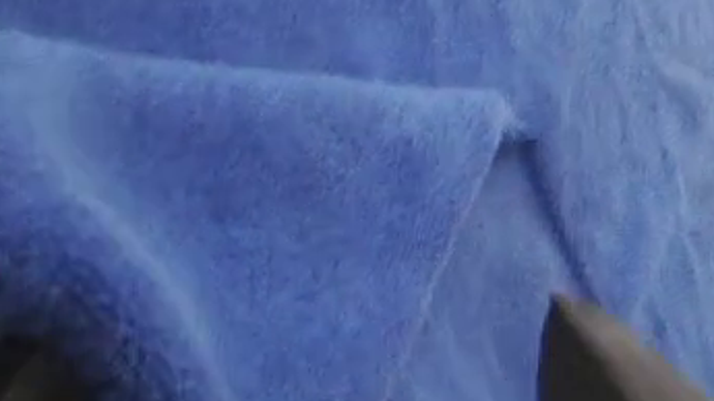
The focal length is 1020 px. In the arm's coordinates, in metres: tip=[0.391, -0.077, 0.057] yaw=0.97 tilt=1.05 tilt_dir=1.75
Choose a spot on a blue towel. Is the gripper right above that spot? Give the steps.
Blue towel: at (218, 23)
Going straight down, the gripper lands at: (114, 380)
Offset right in the image ≈ 0.020 m
Offset up in the image ≈ 0.060 m
Image right, in the arm's axes = (cos(yaw), sin(yaw)) = (cos(0.97), sin(0.97)) = (0.565, 0.825)
Image up, in the arm's axes = (-sin(yaw), cos(yaw)) = (-0.825, 0.565)
Move = offset right × image right + offset up × image up = 0.020 × (0.565, 0.825) + 0.060 × (-0.825, 0.565) = (-0.038, 0.050) m
Goal = tip + move = (0.391, -0.077) + (-0.038, 0.050) = (0.353, -0.027) m
Distance to move = √((-0.038)² + 0.050²) = 0.063 m
Lined up (within 0.02 m)? 0.063 ≥ 0.02, so no
